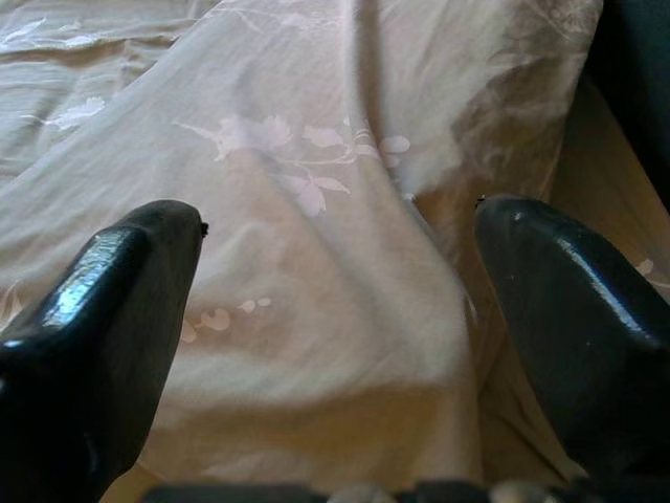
What is the distance between the camera and the spot at pixel 388,312?
(A) 9.0 cm (B) 19.4 cm (C) 41.8 cm

B

If you measured straight from the spot at pixel 12,30 to the spot at pixel 200,370 with a ruler, what would you get?
(A) 67.3 cm (B) 42.7 cm (C) 27.1 cm

A

depth of the spot at pixel 452,235
(A) 10.8 cm (B) 23.6 cm

B

The spot at pixel 127,68 — depth?
(A) 104.3 cm (B) 53.6 cm

B

